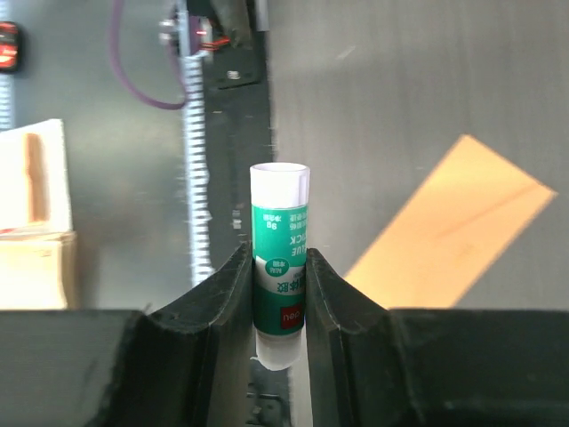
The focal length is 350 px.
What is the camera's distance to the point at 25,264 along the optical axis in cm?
52.6

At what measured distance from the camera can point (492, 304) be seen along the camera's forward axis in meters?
0.378

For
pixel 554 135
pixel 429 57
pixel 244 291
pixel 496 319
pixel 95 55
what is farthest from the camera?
pixel 95 55

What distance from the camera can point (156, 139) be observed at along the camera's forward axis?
1.645ft

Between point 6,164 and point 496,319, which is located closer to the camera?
point 496,319

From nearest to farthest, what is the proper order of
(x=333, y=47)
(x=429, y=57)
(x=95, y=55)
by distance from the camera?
(x=429, y=57), (x=333, y=47), (x=95, y=55)

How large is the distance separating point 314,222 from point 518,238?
0.740ft

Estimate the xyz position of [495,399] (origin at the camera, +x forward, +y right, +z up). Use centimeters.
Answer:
(2.9, 1.8, -1.6)

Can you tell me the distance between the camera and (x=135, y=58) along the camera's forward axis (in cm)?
51.7

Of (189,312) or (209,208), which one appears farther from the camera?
(209,208)

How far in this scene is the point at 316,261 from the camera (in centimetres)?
12.1

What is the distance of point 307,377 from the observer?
1.427ft

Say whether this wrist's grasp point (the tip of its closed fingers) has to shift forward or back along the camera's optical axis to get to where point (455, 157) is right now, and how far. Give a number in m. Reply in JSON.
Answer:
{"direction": "forward", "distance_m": 0.241}

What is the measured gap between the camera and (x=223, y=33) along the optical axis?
453 mm

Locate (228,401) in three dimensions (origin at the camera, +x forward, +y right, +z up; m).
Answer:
(0.080, -0.013, -0.044)

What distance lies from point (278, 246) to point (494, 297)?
1.174ft

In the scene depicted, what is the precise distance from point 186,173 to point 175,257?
11.8 centimetres

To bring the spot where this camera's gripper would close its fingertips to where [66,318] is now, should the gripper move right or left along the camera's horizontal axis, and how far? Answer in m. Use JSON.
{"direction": "left", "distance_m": 0.019}

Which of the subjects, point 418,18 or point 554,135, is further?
point 418,18

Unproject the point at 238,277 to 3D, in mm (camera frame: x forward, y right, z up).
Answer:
(105, -14, -20)

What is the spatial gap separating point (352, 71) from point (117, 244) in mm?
409

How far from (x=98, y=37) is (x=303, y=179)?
1.908ft

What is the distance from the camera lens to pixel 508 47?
37.8 centimetres

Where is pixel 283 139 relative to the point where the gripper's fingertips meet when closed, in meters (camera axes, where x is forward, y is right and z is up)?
(0.301, -0.001, 0.113)

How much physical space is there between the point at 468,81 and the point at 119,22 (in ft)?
1.644

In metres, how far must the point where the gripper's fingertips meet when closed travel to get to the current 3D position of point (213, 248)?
0.337

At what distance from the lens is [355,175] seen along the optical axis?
0.423m
